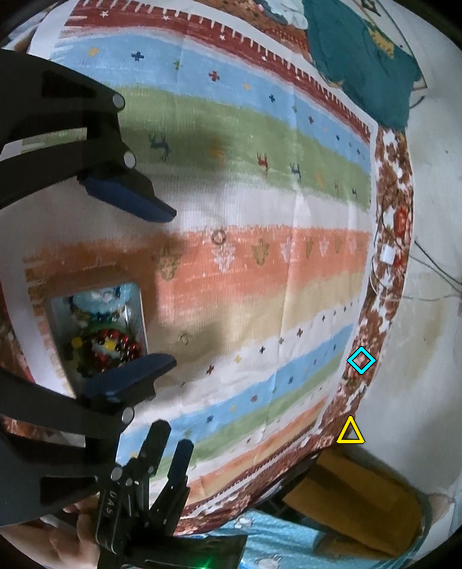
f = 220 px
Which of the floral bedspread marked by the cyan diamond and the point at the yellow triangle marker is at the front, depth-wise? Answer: The floral bedspread marked by the cyan diamond is in front.
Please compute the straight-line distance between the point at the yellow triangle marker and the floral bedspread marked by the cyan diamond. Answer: About 54.6 centimetres.
